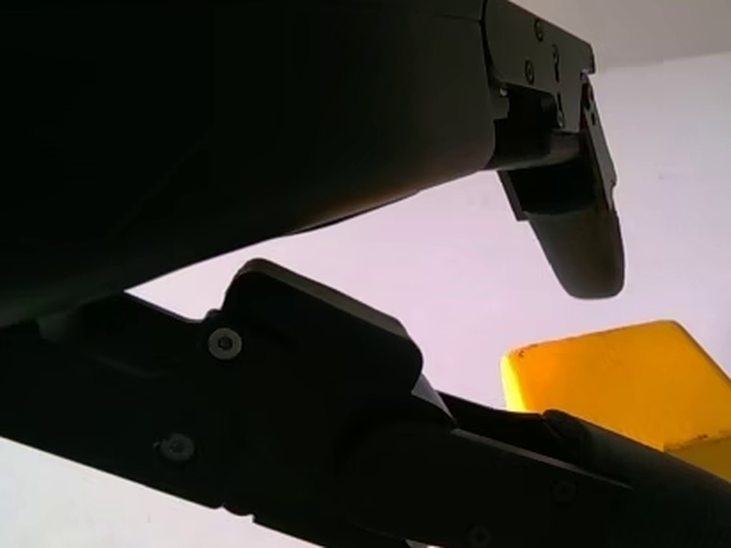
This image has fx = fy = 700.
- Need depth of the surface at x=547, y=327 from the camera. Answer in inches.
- That's 10.7 in.
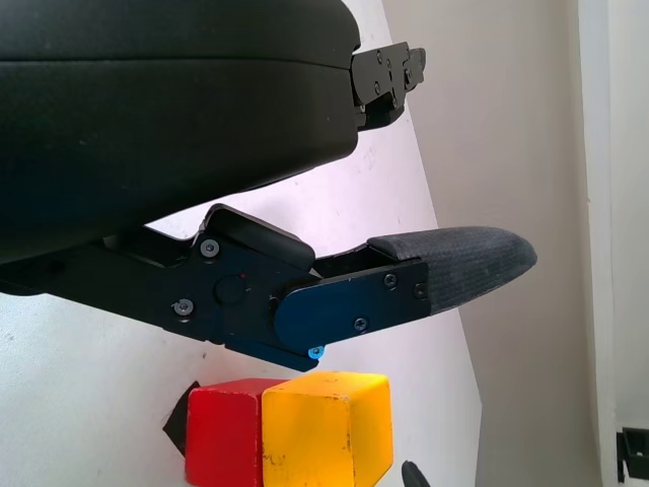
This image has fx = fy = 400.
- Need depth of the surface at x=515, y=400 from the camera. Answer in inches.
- That's 30.4 in.
